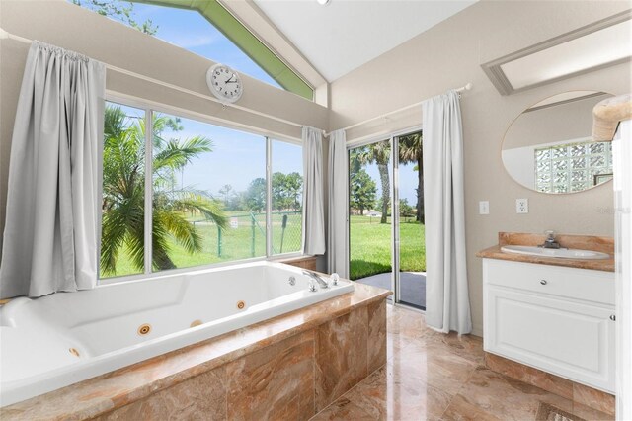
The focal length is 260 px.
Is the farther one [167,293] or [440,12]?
[440,12]

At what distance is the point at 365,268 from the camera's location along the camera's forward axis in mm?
3545

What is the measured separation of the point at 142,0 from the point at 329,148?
2421 mm

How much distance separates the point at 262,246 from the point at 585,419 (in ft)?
9.40

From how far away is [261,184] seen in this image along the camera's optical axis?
322cm

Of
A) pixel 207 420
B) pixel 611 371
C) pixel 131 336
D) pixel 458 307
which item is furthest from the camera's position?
pixel 458 307

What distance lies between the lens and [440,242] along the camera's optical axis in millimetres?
2414

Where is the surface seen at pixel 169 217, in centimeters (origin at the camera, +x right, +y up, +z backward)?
(-140, -7, -250)

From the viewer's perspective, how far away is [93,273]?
71.7 inches

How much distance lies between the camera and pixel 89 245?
1.85 m

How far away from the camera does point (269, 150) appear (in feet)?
10.7

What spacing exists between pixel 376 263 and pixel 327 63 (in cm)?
268

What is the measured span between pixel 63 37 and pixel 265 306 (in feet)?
7.73

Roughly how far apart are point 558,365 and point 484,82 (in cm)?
211

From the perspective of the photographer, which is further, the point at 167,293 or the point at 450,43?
the point at 450,43

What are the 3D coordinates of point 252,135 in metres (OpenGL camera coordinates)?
(-0.76, 0.89, -3.12)

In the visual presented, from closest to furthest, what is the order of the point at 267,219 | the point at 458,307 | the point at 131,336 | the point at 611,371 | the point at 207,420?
the point at 207,420, the point at 611,371, the point at 131,336, the point at 458,307, the point at 267,219

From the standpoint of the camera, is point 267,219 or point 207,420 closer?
point 207,420

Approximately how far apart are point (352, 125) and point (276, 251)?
1921mm

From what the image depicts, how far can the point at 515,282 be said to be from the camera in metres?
1.65

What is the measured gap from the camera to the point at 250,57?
10.4 feet

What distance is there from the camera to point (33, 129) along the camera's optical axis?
1.71 metres

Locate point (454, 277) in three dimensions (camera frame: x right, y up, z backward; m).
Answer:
(1.26, -0.60, -2.38)
